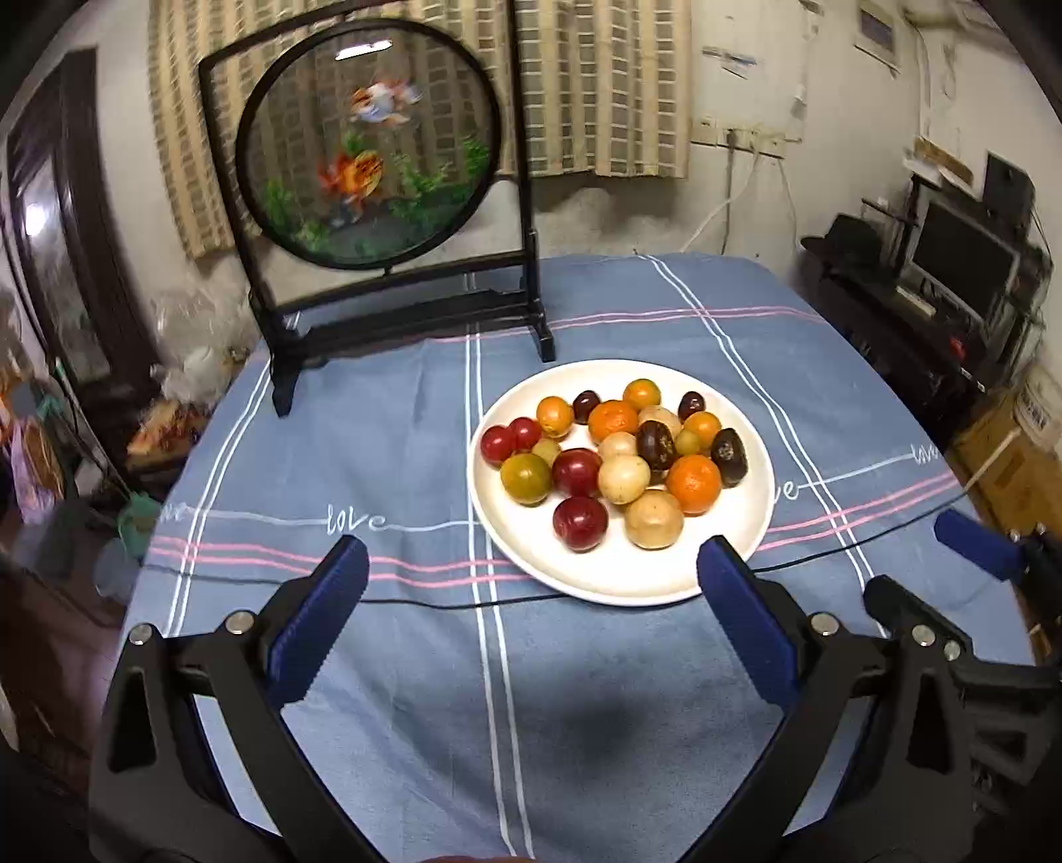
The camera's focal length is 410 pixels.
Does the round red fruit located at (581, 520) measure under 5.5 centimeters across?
yes
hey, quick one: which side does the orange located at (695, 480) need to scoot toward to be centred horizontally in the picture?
left
